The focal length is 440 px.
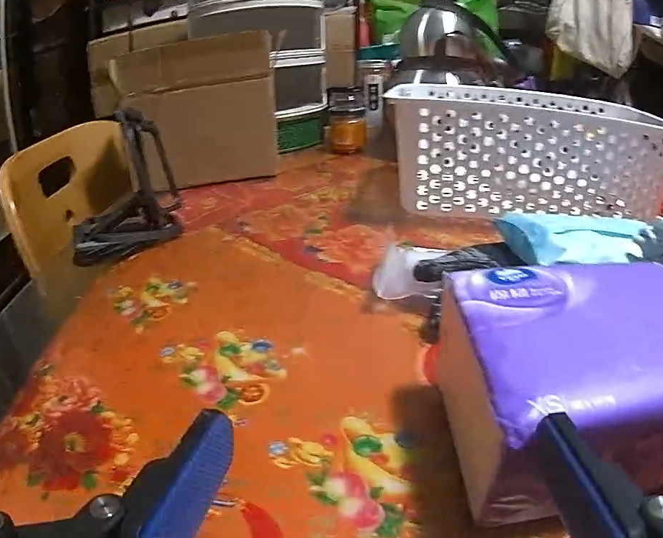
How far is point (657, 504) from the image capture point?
0.06 metres

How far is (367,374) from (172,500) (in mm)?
169

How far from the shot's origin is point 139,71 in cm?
48.9

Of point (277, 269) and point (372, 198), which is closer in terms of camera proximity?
point (277, 269)

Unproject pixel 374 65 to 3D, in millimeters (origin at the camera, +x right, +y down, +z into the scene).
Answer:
(68, -358, 720)

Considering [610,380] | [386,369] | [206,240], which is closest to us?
[610,380]

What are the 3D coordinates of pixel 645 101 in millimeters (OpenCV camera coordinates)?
(825, -477, 914)

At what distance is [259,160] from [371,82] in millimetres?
289

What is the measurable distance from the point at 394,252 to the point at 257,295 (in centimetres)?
10.5

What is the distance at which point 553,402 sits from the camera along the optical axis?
0.11 m

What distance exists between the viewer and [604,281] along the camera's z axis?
0.524 ft

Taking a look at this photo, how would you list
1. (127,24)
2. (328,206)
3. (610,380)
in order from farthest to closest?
(127,24), (328,206), (610,380)

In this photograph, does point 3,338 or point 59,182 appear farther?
point 59,182

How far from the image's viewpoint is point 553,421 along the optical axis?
0.10m

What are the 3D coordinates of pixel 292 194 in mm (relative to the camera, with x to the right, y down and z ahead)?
(-46, -87, 516)

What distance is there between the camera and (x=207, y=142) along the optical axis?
55.3cm

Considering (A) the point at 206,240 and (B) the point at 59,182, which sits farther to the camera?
(B) the point at 59,182

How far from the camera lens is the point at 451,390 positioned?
173 mm

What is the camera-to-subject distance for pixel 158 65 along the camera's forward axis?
0.49m

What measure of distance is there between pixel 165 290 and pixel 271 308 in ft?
0.32

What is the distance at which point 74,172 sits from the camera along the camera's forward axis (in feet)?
1.97

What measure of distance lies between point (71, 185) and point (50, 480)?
1.797 ft
